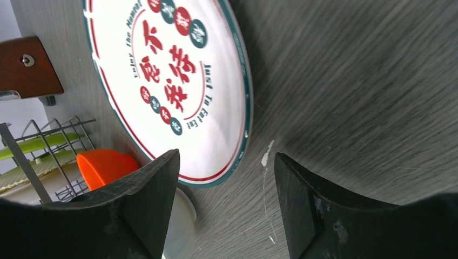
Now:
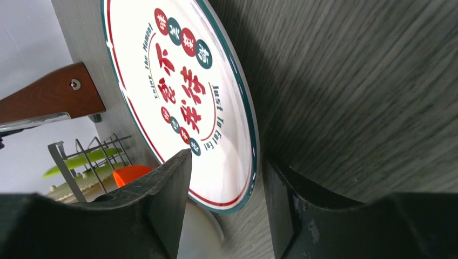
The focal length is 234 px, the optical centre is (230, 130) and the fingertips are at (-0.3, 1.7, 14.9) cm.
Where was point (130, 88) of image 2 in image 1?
[106, 65]
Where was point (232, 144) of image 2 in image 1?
[219, 121]
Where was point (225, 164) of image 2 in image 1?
[209, 141]
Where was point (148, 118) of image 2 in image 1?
[124, 98]
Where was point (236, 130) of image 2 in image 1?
[226, 107]
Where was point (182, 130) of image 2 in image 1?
[163, 110]
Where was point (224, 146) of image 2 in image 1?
[210, 124]
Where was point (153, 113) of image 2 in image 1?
[130, 92]
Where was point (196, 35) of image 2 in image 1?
[193, 14]
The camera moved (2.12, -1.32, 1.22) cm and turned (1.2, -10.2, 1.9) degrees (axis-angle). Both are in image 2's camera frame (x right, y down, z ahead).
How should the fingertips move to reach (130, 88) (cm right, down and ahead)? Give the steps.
Same point in image 1: (106, 65)
Lens distortion: small
With the camera's turn undone = (106, 65) rotated by (-1.2, 10.2, -1.9) degrees = (154, 78)
Parallax in x = 154 - 130 = 24 px
Pixels from centre = 154 - 230 = -76 px
Depth = (focal length × move right - pixels from centre × move ahead) / parallax = (234 × 2.12 - (-76) × 1.22) / 24 = (496.08 - (-92.72)) / 24 = 588.8 / 24 = 24.5 cm
Right of the camera = (x - centre x) × depth / focal length = (130 - 230) × 24.5 / 234 = -10.5 cm
Down from the camera = (y - centre y) × depth / focal length = (88 - 130) × 24.5 / 234 = -4.4 cm
From the fingertips = (right, down, depth) - fingertips = (-10.5, -4.4, 24.5) - (-0.3, 1.7, 14.9) = (-10.2, -6.1, 9.6) cm
Would the fingertips close on that exact spot? no
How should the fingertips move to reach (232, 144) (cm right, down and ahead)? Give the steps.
Same point in image 1: (219, 121)
Lens distortion: small
With the camera's turn undone = (219, 121) rotated by (-1.2, 10.2, -1.9) degrees = (261, 126)
Parallax in x = 261 - 232 = 29 px
Pixels from centre = 261 - 230 = 31 px
Depth = (focal length × move right - pixels from centre × move ahead) / parallax = (234 × 2.12 - 31 × 1.22) / 29 = (496.08 - 37.82) / 29 = 458.26 / 29 = 15.8 cm
Right of the camera = (x - centre x) × depth / focal length = (232 - 230) × 15.8 / 234 = 0.1 cm
Down from the camera = (y - centre y) × depth / focal length = (144 - 130) × 15.8 / 234 = 0.9 cm
From the fingertips = (right, down, depth) - fingertips = (0.1, 0.9, 15.8) - (-0.3, 1.7, 14.9) = (0.4, -0.8, 0.9) cm
Would the fingertips close on that exact spot? maybe
